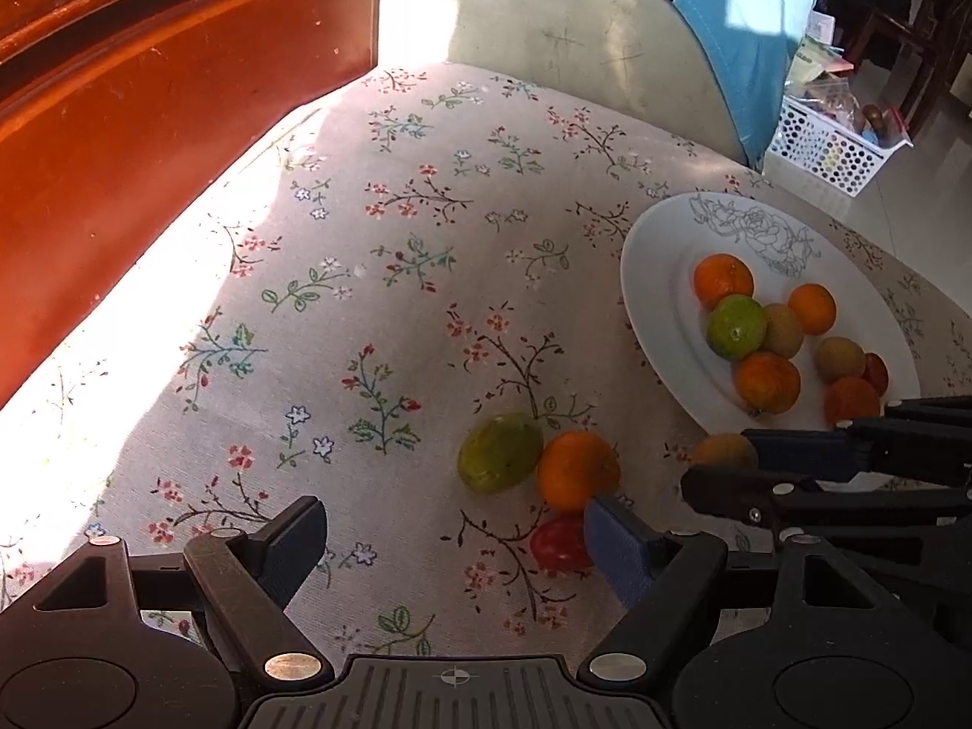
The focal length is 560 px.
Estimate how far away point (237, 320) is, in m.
0.247
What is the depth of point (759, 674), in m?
0.053
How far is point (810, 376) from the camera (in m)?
0.253
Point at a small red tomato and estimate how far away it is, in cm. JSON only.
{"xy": [557, 544], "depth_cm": 18.5}
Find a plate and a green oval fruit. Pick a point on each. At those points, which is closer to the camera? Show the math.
Plate: pixel (685, 229), depth ~ 29.5 cm
Green oval fruit: pixel (499, 453), depth ~ 19.8 cm
Comparison: 19.8 < 29.5
Closer: green oval fruit
